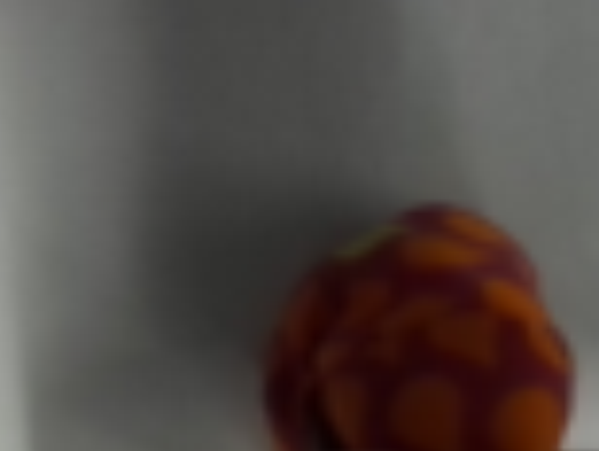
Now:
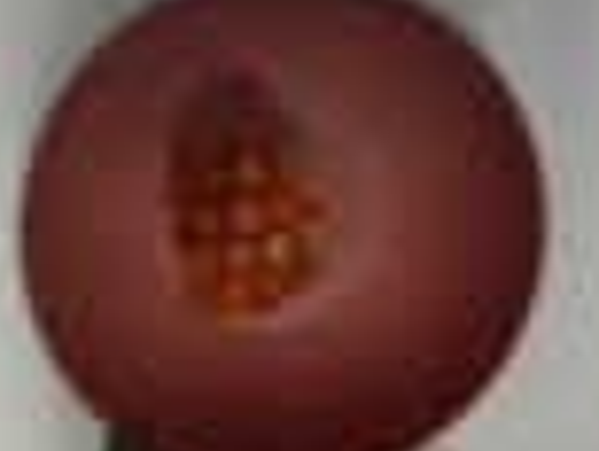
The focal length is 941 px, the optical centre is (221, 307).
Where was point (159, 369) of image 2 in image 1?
out of view
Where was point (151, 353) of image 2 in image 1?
out of view
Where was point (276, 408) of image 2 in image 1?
out of view
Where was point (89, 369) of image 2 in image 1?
out of view
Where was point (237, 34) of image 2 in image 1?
out of view
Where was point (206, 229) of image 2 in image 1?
out of view
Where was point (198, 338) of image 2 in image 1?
out of view
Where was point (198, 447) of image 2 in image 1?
out of view
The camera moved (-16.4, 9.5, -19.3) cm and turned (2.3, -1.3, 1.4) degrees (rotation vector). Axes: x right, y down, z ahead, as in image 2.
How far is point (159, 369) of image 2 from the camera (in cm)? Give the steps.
Match in image 1: out of view, so can't triangulate
Depth by eye ≈ 35.3 cm
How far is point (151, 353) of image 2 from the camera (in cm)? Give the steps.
Match in image 1: out of view, so can't triangulate
Depth by eye ≈ 35.4 cm
